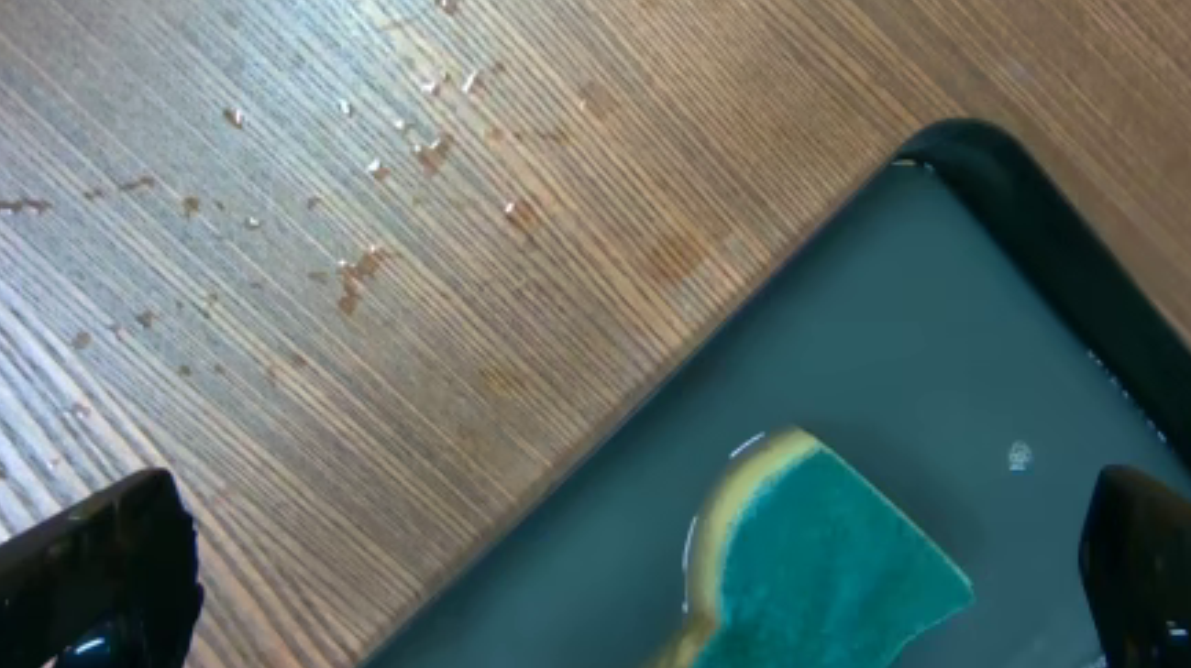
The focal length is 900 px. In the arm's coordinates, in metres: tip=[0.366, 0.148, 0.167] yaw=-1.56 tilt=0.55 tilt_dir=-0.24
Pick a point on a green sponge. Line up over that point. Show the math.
Green sponge: at (823, 584)
Spot straight below the gripper: (547, 359)
Error right in the picture ~ 0.075 m
Error up in the picture ~ -0.060 m
Picture right, in the arm's axes = (cos(yaw), sin(yaw)) = (cos(-1.56), sin(-1.56)) = (0.011, -1.000)
Picture up, in the arm's axes = (-sin(yaw), cos(yaw)) = (1.000, 0.011)
Move = error right * picture right + error up * picture up = 0.075 * (0.011, -1.000) + (-0.060) * (1.000, 0.011) = (-0.059, -0.076) m
Goal = tip + move = (0.366, 0.148) + (-0.059, -0.076) = (0.307, 0.072) m
Length of the move = sqrt((-0.059)**2 + (-0.076)**2) = 0.096 m
Lined up before moving (within 0.02 m)? 0.096 >= 0.02, so no
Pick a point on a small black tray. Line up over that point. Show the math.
Small black tray: at (953, 339)
Spot straight below the gripper: (547, 359)
Error right in the picture ~ 0.130 m
Error up in the picture ~ 0.006 m
Picture right, in the arm's axes = (cos(yaw), sin(yaw)) = (cos(-1.56), sin(-1.56)) = (0.011, -1.000)
Picture up, in the arm's axes = (-sin(yaw), cos(yaw)) = (1.000, 0.011)
Move = error right * picture right + error up * picture up = 0.130 * (0.011, -1.000) + 0.006 * (1.000, 0.011) = (0.007, -0.130) m
Goal = tip + move = (0.366, 0.148) + (0.007, -0.130) = (0.373, 0.018) m
Length of the move = sqrt(0.007**2 + (-0.130)**2) = 0.130 m
Lined up before moving (within 0.02 m)? 0.130 >= 0.02, so no
